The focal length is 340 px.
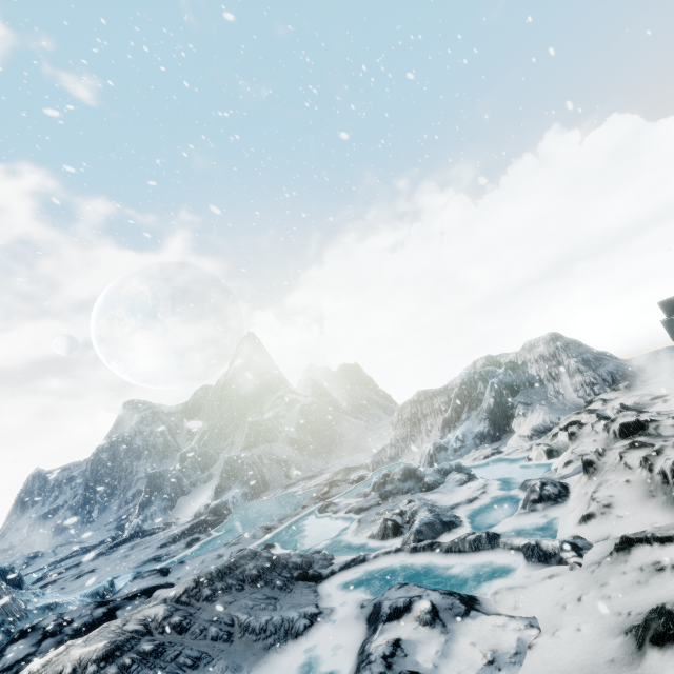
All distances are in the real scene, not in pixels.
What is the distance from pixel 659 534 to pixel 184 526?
126 ft

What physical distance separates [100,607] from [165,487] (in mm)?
40320

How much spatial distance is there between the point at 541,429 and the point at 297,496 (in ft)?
70.0

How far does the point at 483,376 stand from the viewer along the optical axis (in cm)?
2688

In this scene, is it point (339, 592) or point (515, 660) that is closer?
point (515, 660)

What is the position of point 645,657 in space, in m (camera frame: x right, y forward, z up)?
(3.21, 3.52, -3.35)

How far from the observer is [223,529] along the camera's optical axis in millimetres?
27469

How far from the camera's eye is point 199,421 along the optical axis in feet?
234

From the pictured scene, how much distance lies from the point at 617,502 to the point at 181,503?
51.5m

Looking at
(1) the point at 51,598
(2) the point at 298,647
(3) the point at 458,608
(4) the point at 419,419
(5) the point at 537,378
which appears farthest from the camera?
(4) the point at 419,419

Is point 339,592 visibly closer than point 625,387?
Yes

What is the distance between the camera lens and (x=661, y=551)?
4.86m

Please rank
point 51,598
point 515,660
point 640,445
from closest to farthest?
point 515,660, point 640,445, point 51,598

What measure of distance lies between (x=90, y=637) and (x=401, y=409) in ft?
92.9

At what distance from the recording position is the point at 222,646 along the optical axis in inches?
302

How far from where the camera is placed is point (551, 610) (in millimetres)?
5480

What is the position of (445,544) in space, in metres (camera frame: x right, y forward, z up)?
(3.04, 9.41, -5.81)

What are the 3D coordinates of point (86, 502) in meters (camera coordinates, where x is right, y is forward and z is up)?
(-59.05, 79.56, -39.16)

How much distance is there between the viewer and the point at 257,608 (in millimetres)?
8672

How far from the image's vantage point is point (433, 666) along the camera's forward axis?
206 inches

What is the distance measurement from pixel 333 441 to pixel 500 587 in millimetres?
45506

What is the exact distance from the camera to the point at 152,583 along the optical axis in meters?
15.3

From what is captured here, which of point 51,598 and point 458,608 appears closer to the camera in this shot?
point 458,608
